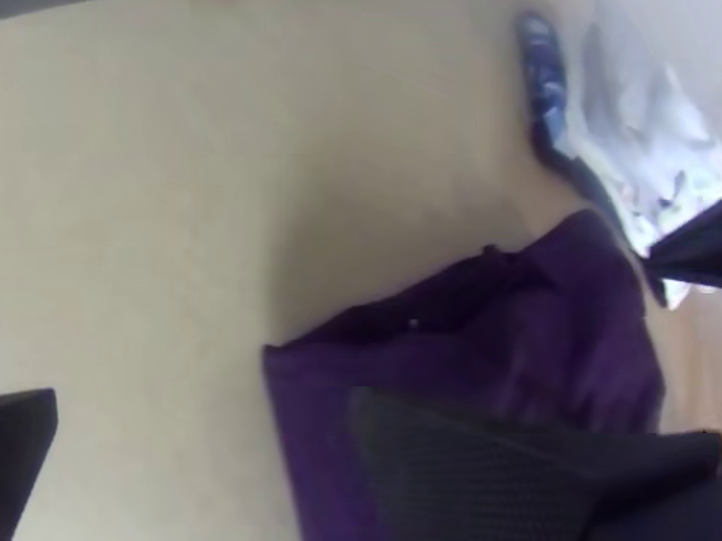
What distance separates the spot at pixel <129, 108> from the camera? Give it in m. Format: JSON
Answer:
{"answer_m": 0.243}
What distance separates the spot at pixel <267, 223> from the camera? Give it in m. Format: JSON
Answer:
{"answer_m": 0.272}
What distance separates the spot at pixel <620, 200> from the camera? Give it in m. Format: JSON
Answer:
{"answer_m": 0.491}
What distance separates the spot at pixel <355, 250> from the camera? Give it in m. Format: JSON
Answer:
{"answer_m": 0.302}
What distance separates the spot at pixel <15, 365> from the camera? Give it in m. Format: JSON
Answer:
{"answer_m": 0.178}
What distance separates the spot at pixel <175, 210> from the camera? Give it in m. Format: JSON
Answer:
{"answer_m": 0.243}
